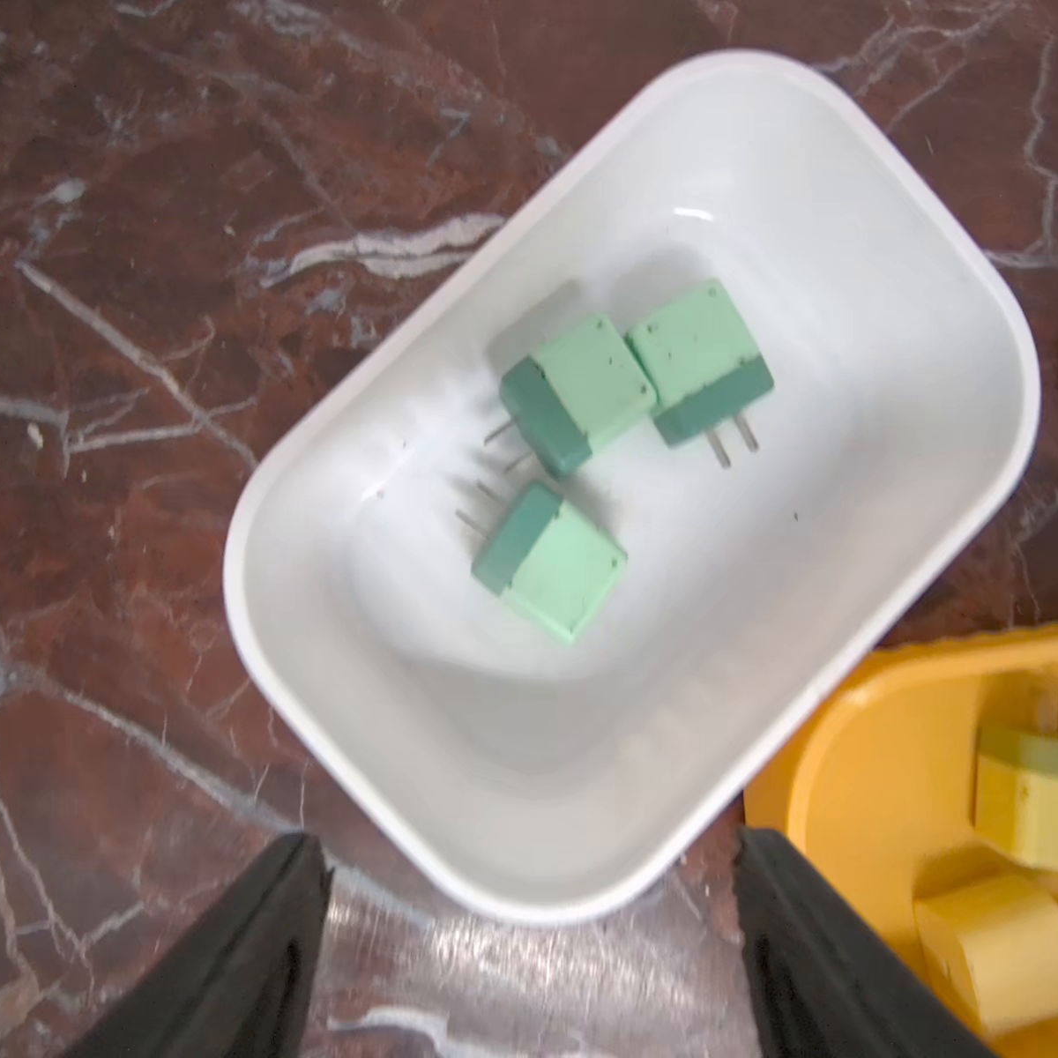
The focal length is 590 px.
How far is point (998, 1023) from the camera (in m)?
0.218
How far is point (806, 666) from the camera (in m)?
0.186
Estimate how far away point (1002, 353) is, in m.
0.190
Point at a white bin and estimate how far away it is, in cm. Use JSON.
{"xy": [857, 302], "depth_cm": 22.7}
